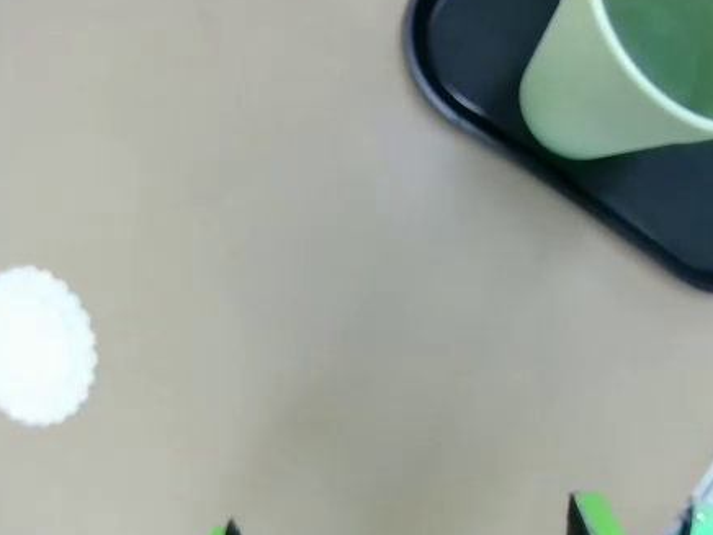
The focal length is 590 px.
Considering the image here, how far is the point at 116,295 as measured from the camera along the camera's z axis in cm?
32.8

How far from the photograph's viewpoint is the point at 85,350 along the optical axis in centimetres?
33.1

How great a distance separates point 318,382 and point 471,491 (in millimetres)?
110

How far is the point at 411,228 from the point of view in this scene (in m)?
0.316

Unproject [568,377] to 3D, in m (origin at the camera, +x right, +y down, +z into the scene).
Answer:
(0.119, 0.061, 0.316)

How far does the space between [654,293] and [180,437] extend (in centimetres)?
28.7

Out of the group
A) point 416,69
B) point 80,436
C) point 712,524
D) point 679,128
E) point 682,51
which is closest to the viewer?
point 679,128

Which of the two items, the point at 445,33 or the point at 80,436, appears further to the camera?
the point at 80,436

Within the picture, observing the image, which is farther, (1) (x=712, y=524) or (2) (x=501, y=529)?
(1) (x=712, y=524)

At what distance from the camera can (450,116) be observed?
0.305 meters

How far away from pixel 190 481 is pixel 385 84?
255 mm

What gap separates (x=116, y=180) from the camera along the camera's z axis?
323 mm

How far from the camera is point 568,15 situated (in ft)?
0.588

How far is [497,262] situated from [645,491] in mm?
172

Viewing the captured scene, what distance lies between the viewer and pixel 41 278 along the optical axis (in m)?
0.330

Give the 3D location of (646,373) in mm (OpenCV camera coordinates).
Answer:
(168, 60, 313)

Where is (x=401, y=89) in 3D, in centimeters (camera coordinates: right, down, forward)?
(2.4, -9.6, 31.1)

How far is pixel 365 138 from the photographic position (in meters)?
0.314

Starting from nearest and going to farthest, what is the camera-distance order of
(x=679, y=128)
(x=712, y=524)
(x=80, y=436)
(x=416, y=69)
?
(x=679, y=128) < (x=416, y=69) < (x=80, y=436) < (x=712, y=524)

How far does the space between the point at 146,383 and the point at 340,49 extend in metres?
0.219

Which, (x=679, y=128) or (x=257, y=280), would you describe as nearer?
(x=679, y=128)

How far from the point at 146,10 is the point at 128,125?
7.0 centimetres

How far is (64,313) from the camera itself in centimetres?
33.1
